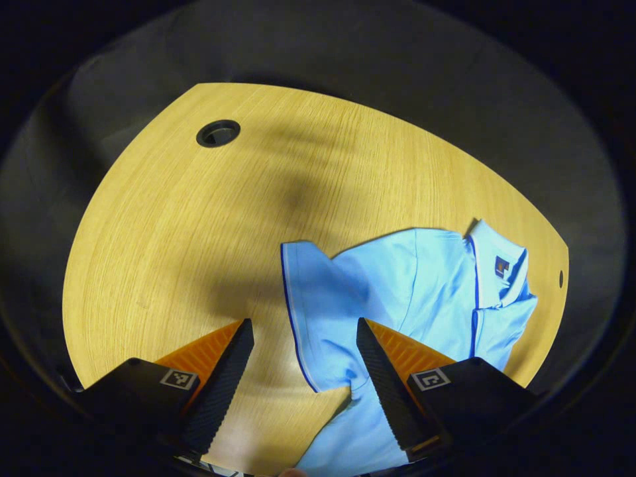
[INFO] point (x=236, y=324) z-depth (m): 0.13
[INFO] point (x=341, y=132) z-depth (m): 0.25
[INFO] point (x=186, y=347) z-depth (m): 0.09
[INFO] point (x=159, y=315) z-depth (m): 0.15
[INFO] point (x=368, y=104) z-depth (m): 0.26
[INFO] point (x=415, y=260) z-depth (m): 0.20
